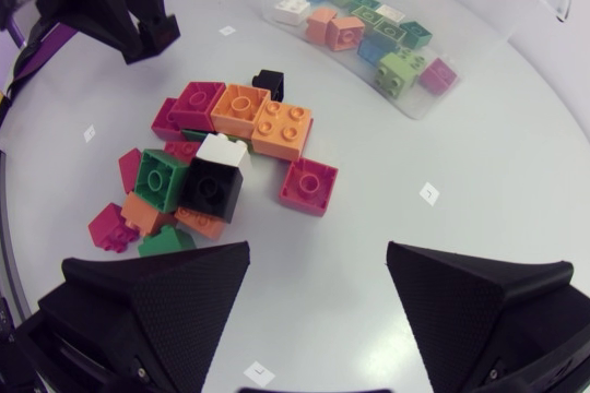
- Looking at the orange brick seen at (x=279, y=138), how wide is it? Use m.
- 0.03 m.
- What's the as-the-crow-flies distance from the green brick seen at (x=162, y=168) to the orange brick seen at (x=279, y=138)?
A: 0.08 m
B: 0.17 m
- A
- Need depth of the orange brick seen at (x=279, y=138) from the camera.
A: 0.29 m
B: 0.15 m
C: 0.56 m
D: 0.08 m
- B
